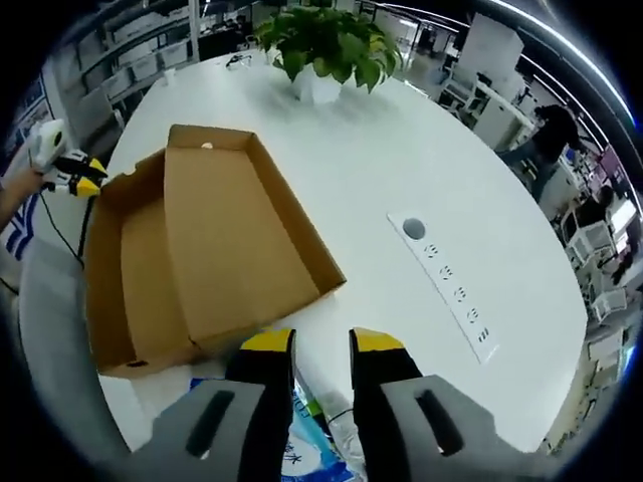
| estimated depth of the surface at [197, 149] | 28.0 centimetres |
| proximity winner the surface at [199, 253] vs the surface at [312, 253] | the surface at [199, 253] |
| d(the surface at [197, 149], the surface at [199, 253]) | 20.2 centimetres |
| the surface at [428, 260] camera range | 28.8 centimetres |
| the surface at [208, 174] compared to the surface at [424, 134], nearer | the surface at [208, 174] |
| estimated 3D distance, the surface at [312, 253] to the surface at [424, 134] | 48.2 centimetres |
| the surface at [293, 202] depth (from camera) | 26.3 centimetres |
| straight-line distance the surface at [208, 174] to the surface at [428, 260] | 34.7 centimetres |
